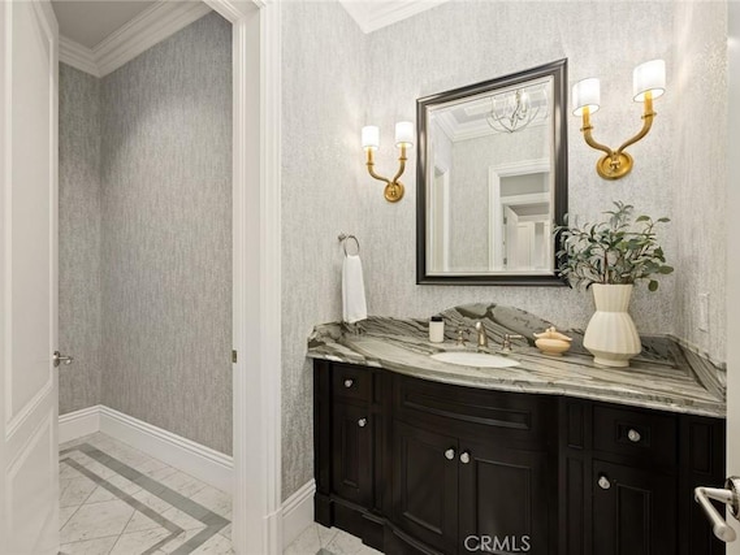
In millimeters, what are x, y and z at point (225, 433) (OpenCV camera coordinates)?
(-881, 953, 2123)

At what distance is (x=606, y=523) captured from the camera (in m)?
1.12

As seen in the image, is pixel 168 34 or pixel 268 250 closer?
pixel 268 250

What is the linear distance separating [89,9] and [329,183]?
2.09 metres

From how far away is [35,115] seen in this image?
1.24 metres

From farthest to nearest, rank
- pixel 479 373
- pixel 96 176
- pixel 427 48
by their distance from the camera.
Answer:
pixel 96 176
pixel 427 48
pixel 479 373

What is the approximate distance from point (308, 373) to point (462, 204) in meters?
1.27

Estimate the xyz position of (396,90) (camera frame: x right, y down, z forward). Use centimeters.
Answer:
(16, -118, 219)

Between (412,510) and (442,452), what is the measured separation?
324 mm

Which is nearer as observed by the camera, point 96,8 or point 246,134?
point 246,134

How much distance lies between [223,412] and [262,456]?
74cm

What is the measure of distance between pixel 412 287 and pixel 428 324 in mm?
242

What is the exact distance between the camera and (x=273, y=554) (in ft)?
4.98

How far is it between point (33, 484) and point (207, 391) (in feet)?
3.32

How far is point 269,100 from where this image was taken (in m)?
1.54

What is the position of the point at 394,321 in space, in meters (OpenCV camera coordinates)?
(0.15, 0.28, 2.17)

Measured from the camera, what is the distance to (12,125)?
1027 millimetres

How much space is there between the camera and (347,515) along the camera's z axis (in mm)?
1700

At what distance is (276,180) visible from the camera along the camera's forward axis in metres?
1.56

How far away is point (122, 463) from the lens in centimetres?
238

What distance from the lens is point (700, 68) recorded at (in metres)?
1.22

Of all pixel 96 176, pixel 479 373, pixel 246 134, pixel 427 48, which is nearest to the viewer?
pixel 479 373

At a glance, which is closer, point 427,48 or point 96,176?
point 427,48
